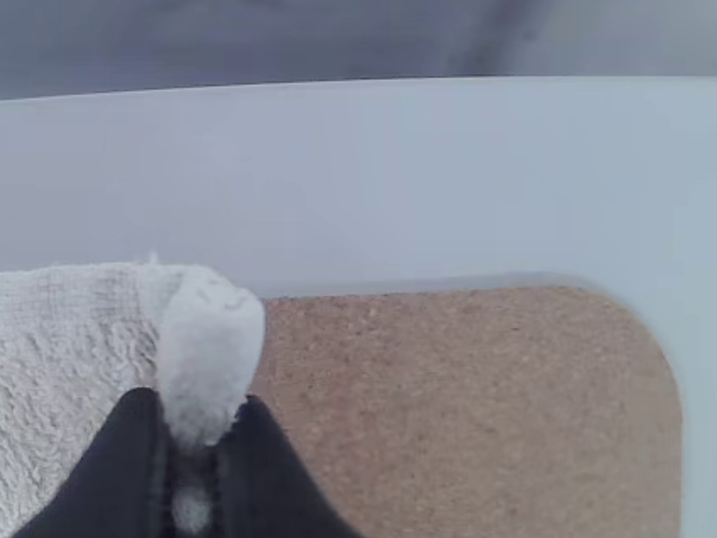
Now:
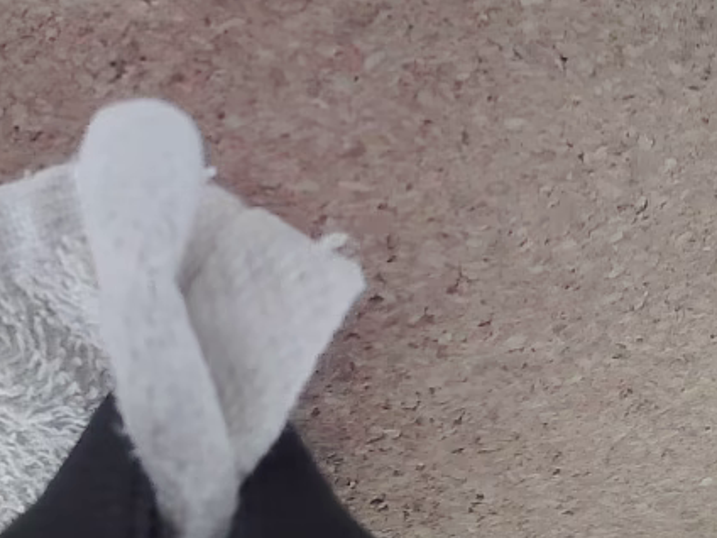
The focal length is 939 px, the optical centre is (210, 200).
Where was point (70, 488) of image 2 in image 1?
on the gripper
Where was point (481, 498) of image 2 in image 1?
out of view
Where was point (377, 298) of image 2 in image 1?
out of view
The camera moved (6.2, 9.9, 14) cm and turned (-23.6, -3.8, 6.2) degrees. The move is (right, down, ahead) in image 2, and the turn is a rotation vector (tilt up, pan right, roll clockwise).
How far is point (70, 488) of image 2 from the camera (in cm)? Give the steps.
Match in image 1: it moves with the camera, so can't triangulate
Depth by eye ≈ 6.8 cm
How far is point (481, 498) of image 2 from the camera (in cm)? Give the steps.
Match in image 1: out of view, so can't triangulate
Depth by eye ≈ 10.4 cm
